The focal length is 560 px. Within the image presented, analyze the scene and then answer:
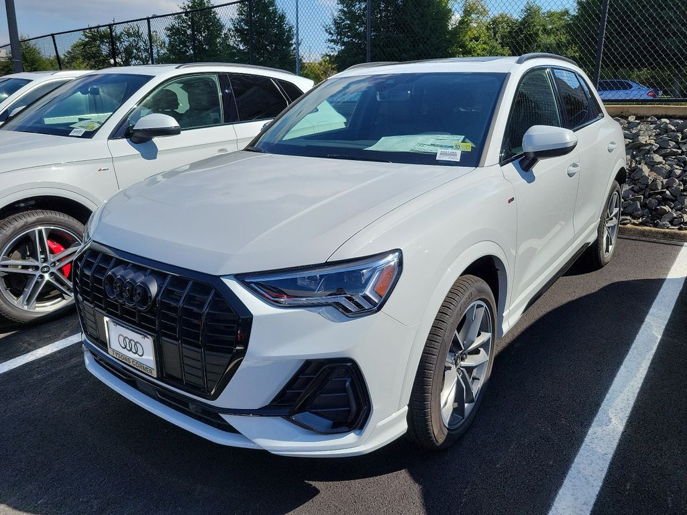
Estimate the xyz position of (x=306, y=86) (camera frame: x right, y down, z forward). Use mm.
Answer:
(-382, -1782, 5793)

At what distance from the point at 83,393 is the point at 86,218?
1511 mm

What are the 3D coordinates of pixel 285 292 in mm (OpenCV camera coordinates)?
(-199, 121, 1906)

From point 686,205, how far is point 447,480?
5441 millimetres

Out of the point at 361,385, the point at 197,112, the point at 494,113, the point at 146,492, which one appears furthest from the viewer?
the point at 197,112

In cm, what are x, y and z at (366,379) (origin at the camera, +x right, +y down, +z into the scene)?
(8, 42, 192)

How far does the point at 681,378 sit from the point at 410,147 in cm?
201

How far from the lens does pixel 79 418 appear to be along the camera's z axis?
282cm

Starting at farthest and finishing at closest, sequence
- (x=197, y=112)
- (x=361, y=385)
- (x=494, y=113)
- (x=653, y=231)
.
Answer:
(x=653, y=231) > (x=197, y=112) > (x=494, y=113) > (x=361, y=385)

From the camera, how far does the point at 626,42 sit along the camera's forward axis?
7.99m

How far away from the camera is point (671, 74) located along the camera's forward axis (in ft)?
25.3

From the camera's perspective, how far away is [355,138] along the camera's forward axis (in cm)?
316

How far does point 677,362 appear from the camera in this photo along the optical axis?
3.29 m

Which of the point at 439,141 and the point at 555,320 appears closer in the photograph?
the point at 439,141

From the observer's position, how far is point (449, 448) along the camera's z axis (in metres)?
2.53

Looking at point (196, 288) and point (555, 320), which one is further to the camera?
point (555, 320)

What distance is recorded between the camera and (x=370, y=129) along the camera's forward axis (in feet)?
10.5

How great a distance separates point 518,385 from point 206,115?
3459mm

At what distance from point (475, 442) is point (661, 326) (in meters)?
1.98

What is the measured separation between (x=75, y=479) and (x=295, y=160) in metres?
1.83

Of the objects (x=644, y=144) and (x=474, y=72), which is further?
(x=644, y=144)

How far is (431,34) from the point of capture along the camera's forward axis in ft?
41.7

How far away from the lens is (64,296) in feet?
13.4
